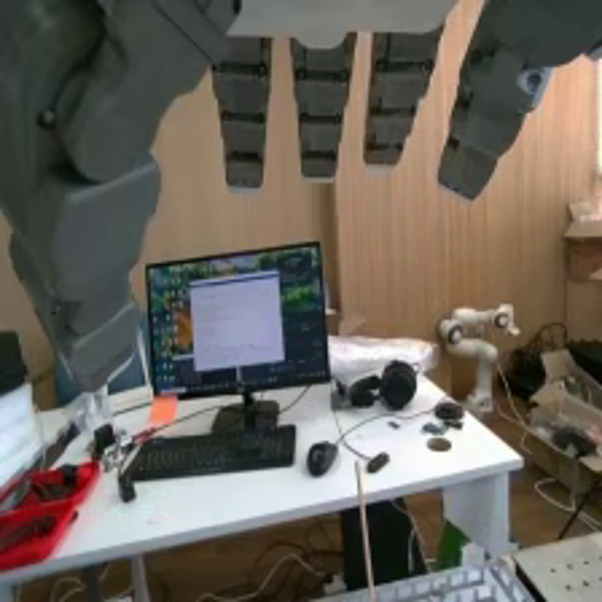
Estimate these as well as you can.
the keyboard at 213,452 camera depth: 97.4 cm
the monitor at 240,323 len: 53.3 cm
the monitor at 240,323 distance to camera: 111.8 cm
